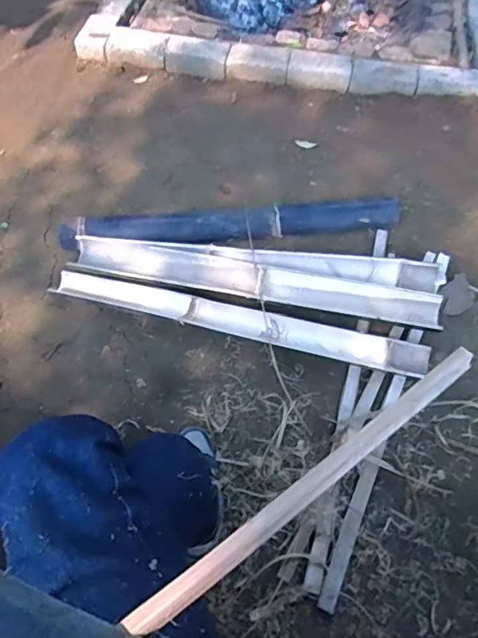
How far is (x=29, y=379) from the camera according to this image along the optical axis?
120.7 cm

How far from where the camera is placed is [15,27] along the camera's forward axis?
201.6 cm

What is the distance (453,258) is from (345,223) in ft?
0.979

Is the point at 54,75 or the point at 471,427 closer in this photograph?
the point at 471,427

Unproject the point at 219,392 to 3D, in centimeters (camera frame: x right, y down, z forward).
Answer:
(-4.5, 16.6, 118.8)

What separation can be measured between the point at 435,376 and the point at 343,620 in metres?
0.719

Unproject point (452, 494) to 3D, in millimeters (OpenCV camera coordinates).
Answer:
(431, 353, 1059)

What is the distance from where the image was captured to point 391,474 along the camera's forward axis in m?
1.064

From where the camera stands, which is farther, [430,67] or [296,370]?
[430,67]

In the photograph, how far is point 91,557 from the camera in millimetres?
391

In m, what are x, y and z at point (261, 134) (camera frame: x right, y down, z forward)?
(0.074, -0.598, 1.706)

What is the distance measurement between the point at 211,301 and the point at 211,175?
0.523 meters

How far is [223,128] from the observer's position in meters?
1.720

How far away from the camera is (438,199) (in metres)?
1.537

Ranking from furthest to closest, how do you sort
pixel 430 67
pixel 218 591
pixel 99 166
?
1. pixel 430 67
2. pixel 99 166
3. pixel 218 591

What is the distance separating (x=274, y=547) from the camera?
983mm

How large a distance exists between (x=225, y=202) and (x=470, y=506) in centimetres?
103.2

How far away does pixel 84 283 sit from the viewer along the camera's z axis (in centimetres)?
132.2

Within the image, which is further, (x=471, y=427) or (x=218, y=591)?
(x=471, y=427)

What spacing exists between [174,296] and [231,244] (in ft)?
0.775

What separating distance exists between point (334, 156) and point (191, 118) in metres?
0.494

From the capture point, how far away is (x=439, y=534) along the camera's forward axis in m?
1.020

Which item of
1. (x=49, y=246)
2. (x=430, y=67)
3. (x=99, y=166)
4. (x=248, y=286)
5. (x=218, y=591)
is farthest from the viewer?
(x=430, y=67)
